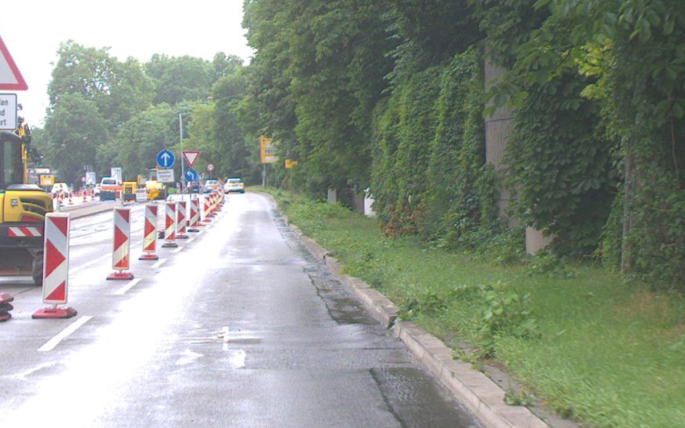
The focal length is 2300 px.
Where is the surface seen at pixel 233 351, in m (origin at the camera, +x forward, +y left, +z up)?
(21.86, 1.04, -1.30)

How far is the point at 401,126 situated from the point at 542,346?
4949cm

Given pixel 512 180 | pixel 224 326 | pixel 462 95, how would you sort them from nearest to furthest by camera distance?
1. pixel 224 326
2. pixel 512 180
3. pixel 462 95

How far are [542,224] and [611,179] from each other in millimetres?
6610

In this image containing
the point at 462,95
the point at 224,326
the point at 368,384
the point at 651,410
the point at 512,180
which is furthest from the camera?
the point at 462,95

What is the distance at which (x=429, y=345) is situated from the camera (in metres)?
22.1

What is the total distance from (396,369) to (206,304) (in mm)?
10639

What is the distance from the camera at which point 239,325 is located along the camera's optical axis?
25369mm

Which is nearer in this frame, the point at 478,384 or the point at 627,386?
the point at 627,386

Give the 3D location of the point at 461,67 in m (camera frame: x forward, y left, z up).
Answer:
(55.86, -2.89, 3.54)

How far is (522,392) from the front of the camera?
16022 mm

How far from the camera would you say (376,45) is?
66899 mm

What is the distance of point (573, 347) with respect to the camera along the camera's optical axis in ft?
58.6

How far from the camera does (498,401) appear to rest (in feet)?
50.8

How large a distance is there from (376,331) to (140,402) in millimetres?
8299

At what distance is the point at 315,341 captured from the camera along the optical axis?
2312 centimetres

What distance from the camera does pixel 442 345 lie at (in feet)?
68.4

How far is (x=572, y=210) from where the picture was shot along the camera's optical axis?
1433 inches

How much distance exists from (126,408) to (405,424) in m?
2.04

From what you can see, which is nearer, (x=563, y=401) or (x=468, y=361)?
(x=563, y=401)

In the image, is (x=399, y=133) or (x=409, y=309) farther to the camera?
(x=399, y=133)

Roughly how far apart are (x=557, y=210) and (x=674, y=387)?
2190cm

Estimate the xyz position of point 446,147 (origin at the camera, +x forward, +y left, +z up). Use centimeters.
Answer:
(5533, -251, 160)
